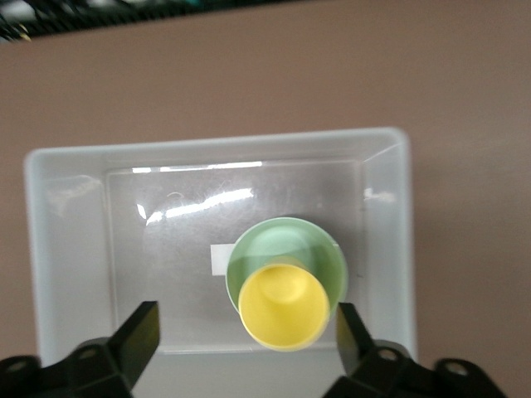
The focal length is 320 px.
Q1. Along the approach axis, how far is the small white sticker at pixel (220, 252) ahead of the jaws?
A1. Looks like 19.5 centimeters.

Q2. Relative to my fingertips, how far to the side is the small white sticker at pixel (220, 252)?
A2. Roughly 4.4 centimeters left for the small white sticker at pixel (220, 252).

